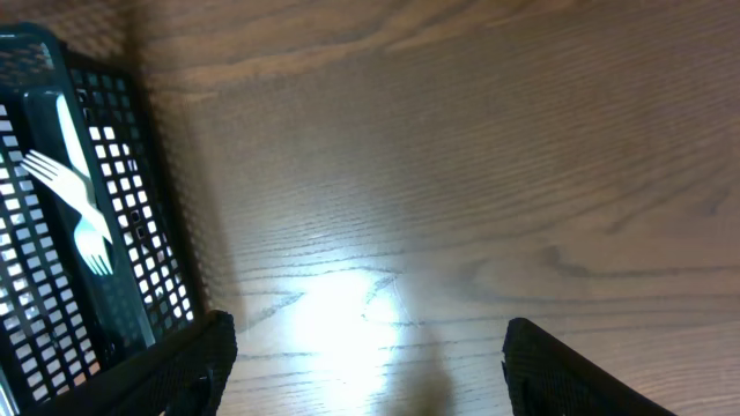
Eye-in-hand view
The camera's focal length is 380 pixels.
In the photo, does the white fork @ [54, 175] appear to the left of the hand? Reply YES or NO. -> YES
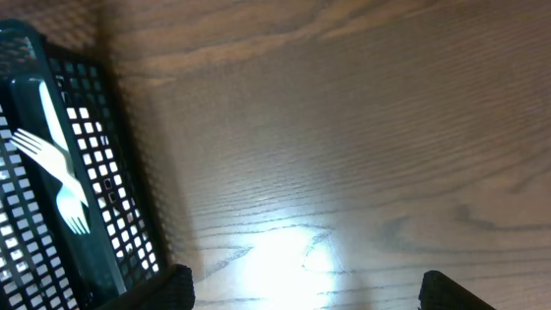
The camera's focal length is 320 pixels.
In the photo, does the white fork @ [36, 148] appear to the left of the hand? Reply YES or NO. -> YES
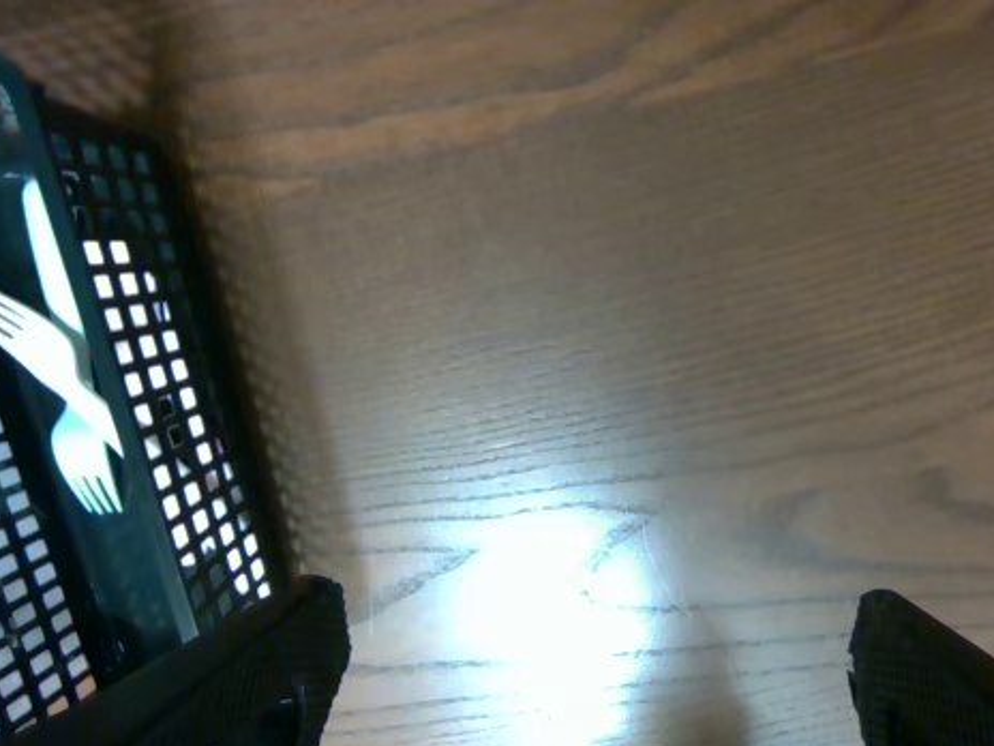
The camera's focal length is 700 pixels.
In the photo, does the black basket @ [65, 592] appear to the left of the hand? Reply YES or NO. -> YES
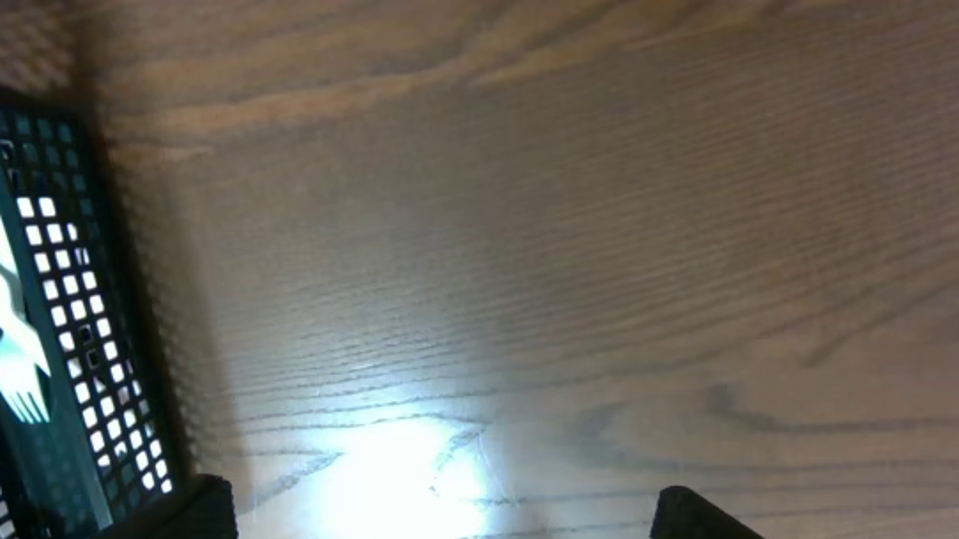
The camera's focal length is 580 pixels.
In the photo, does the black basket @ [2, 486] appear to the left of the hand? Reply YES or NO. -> YES
